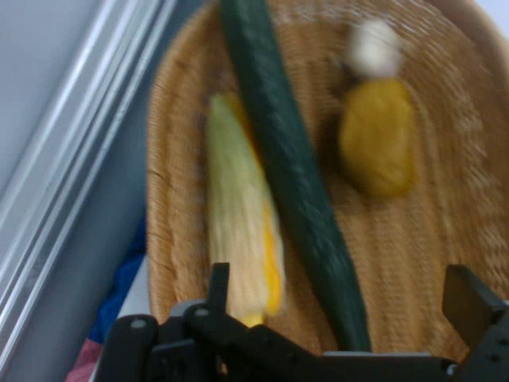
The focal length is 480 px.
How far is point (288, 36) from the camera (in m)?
0.410
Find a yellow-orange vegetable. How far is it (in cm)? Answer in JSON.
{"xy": [376, 147], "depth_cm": 35.5}
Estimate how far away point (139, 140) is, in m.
0.645
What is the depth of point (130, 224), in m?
0.687
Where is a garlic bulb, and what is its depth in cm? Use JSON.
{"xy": [372, 46], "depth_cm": 37.5}
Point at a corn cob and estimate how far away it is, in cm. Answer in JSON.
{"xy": [238, 230], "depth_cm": 34.9}
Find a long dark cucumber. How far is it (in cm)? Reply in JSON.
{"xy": [295, 174], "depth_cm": 34.0}
